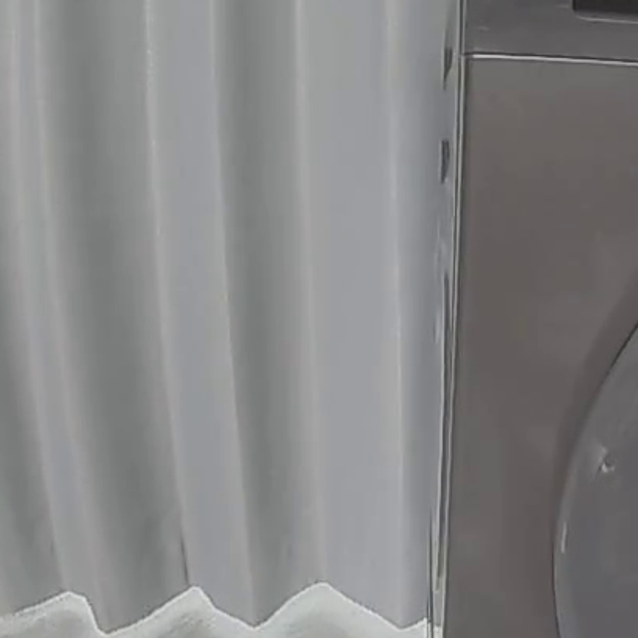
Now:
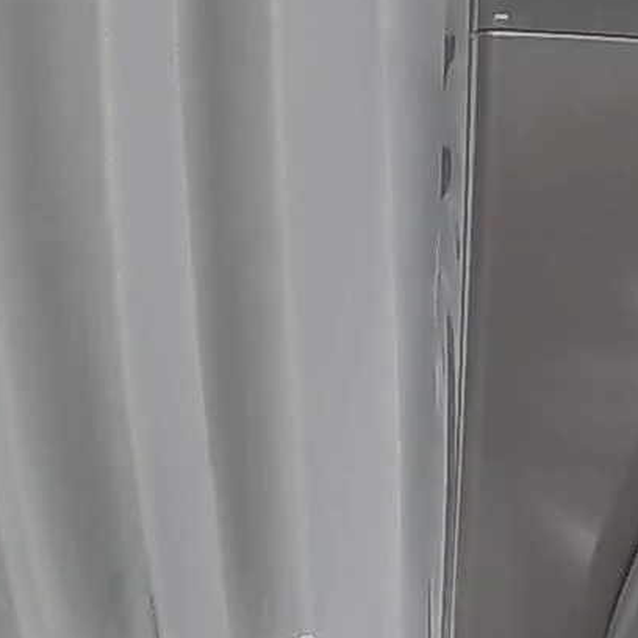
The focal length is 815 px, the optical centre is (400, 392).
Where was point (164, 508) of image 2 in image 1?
[197, 462]
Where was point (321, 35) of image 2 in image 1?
[340, 43]
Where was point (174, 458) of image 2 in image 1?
[206, 416]
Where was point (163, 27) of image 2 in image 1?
[203, 35]
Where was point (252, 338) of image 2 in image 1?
[278, 309]
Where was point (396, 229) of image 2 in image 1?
[405, 212]
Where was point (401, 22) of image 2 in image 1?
[410, 33]
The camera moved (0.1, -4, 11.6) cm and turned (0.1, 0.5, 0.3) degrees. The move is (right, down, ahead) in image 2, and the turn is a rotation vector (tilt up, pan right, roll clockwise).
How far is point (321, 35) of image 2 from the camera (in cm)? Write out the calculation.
Match in image 1: (340, 43)
Lens distortion: too large to triangulate
Depth ≈ 75.4 cm
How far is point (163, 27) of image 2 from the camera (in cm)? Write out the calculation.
Match in image 1: (203, 35)
Lens distortion: too large to triangulate
Depth ≈ 72.7 cm
